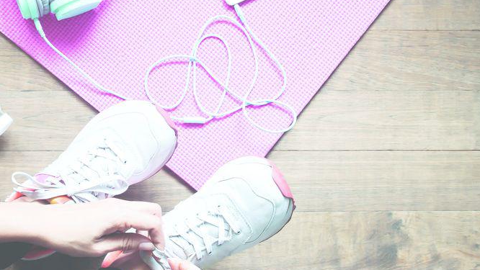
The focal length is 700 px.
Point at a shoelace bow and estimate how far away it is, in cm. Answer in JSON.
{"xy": [80, 177], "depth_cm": 85.9}
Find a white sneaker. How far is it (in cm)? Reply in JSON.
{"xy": [106, 155], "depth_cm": 87.1}
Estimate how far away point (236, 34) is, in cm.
91.0
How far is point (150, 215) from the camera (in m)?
0.770
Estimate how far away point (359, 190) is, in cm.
90.7
